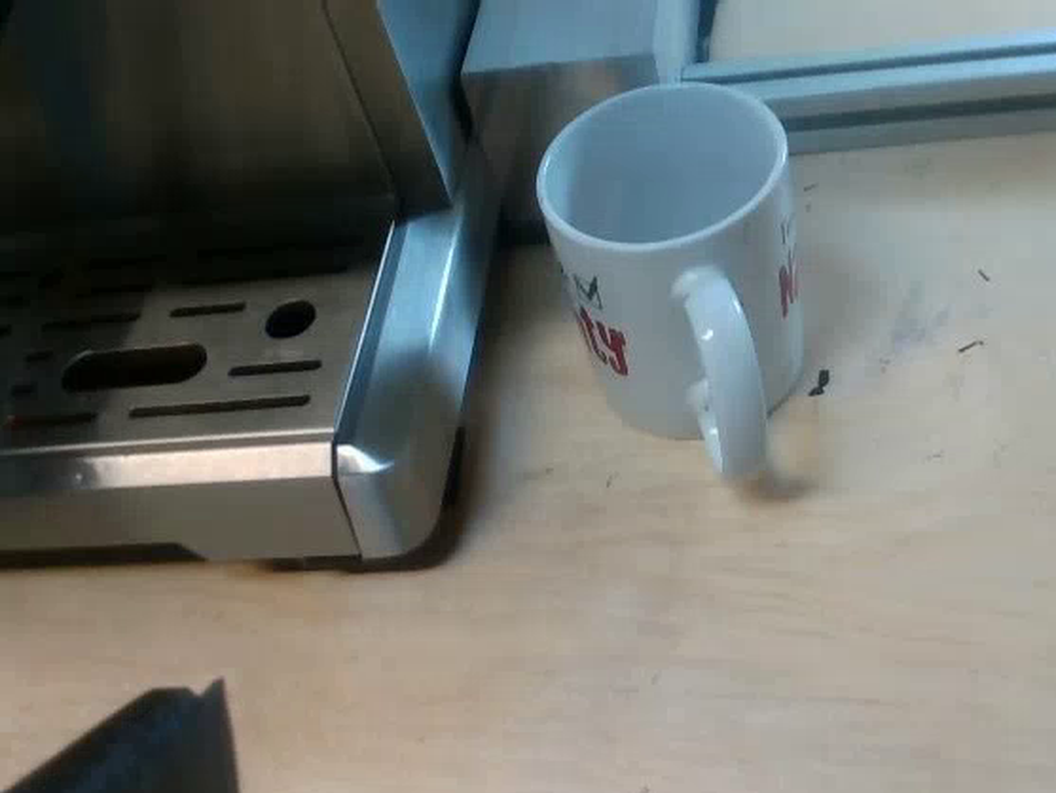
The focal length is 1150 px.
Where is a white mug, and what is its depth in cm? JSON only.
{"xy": [673, 266], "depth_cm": 35.4}
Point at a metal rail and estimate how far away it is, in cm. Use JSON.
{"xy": [948, 86], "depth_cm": 48.3}
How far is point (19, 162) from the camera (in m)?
0.444
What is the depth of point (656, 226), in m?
0.434
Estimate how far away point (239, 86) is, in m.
0.410
